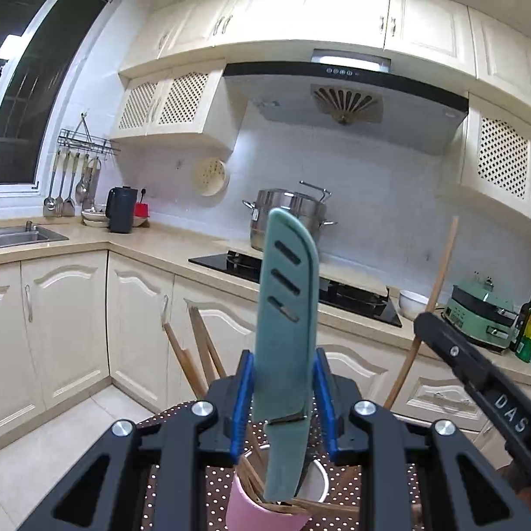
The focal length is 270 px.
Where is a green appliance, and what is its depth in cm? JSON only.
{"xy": [483, 317], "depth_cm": 72.3}
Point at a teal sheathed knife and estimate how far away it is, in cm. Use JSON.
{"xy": [288, 304], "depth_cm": 10.1}
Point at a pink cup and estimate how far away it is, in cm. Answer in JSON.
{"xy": [266, 517], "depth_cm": 15.3}
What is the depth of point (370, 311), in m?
0.841
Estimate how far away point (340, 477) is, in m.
0.302
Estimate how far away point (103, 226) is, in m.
1.180
